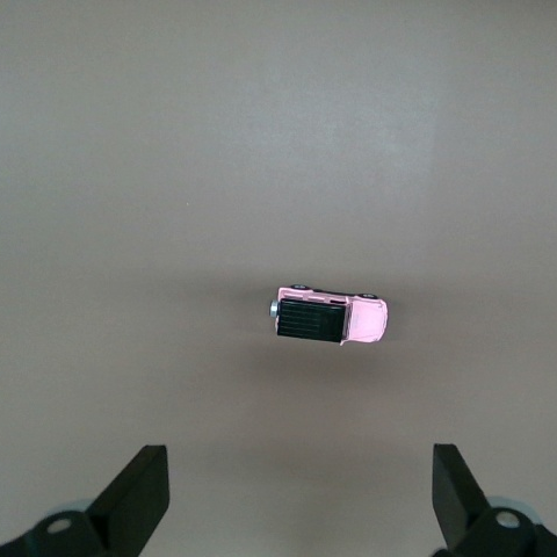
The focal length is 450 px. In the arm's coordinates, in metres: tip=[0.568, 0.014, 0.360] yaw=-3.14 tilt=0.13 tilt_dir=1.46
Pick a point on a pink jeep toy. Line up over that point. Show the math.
Pink jeep toy: at (306, 312)
Where the gripper would land: (325, 269)
Error right in the image ≈ -0.019 m
Error up in the image ≈ -0.037 m
Image right, in the arm's axes = (cos(yaw), sin(yaw)) = (cos(-3.14), sin(-3.14)) = (-1.000, -0.002)
Image up, in the arm's axes = (-sin(yaw), cos(yaw)) = (0.002, -1.000)
Move = error right * image right + error up * image up = -0.019 * (-1.000, -0.002) + (-0.037) * (0.002, -1.000) = (0.019, 0.037) m
New position = tip + move = (0.568, 0.014) + (0.019, 0.037) = (0.587, 0.051) m
Distance to move = sqrt(0.019^2 + 0.037^2) = 0.042 m
Lined up already (within 0.02 m)? 0.042 >= 0.02, so no
